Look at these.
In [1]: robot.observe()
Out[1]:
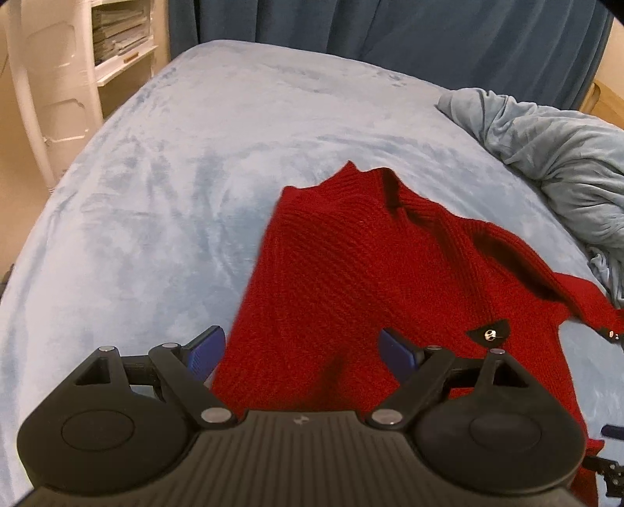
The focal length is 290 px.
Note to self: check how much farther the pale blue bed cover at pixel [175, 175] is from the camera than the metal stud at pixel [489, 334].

7.7 cm

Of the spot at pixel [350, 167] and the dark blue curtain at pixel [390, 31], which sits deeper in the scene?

The dark blue curtain at pixel [390, 31]

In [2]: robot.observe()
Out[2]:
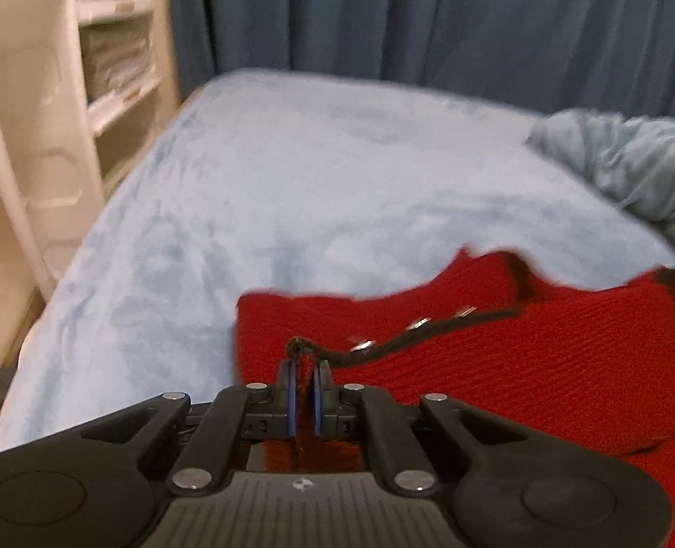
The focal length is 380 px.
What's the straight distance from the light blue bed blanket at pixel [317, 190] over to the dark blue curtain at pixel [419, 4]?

84.1 cm

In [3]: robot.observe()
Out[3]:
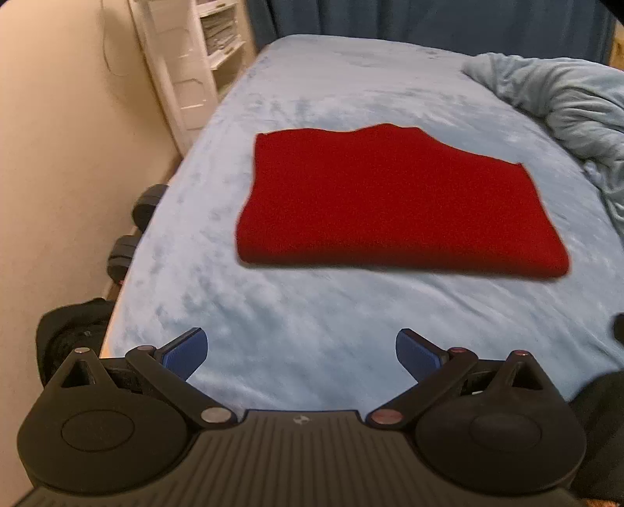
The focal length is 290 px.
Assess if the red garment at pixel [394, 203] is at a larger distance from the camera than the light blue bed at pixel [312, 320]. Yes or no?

Yes

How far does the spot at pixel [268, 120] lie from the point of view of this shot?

59.1 cm

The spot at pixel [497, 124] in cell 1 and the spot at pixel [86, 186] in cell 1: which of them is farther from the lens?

The spot at pixel [497, 124] in cell 1

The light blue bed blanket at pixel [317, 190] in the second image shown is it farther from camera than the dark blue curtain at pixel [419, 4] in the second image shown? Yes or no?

No

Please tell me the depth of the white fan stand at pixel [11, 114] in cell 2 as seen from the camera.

48.4 cm

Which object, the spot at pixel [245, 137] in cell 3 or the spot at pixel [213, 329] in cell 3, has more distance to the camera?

The spot at pixel [245, 137] in cell 3

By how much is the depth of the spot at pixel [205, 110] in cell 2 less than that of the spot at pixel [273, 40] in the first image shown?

14.3 cm

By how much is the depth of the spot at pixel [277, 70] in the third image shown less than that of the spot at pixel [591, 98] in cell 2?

22.6 cm

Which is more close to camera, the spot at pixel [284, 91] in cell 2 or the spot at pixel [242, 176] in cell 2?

The spot at pixel [242, 176] in cell 2

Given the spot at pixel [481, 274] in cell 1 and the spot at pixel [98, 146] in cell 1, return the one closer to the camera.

The spot at pixel [481, 274] in cell 1

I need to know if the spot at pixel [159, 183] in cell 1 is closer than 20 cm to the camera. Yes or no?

No

